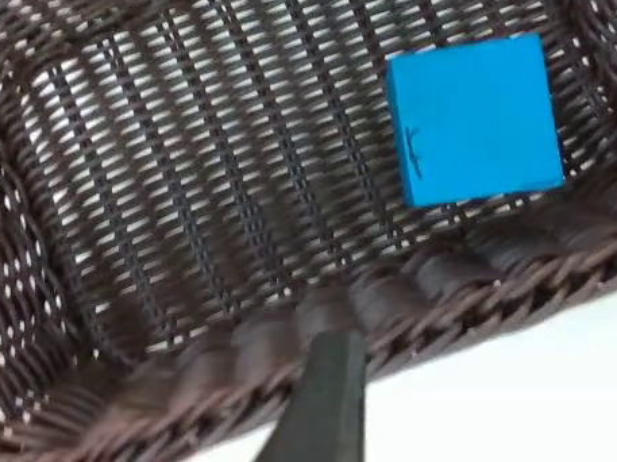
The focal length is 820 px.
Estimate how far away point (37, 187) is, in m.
0.385
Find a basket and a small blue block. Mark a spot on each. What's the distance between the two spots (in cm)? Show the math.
Basket: pixel (149, 178), depth: about 39.2 cm
Small blue block: pixel (479, 93), depth: about 35.8 cm
Offset in the image plane: about 15.6 cm
Depth offset = 39.2 - 35.8 = 3.4 cm
Distance = sqrt(offset in the image plane^2 + depth offset^2) = sqrt(15.6^2 + 3.4^2) = 16.0 cm
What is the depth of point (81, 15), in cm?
37.9
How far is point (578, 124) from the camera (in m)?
0.382
